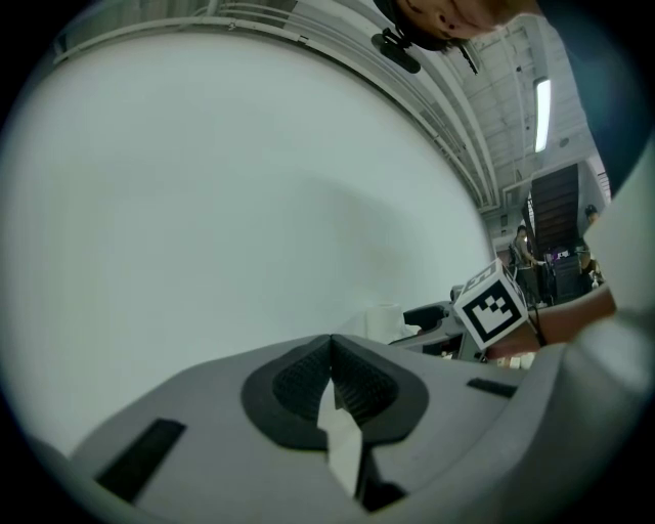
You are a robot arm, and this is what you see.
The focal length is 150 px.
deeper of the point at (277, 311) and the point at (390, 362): The point at (277, 311)
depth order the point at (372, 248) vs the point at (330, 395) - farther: The point at (372, 248)
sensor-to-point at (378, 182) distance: 15.6 inches
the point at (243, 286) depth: 7.4 inches
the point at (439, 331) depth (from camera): 6.5 inches
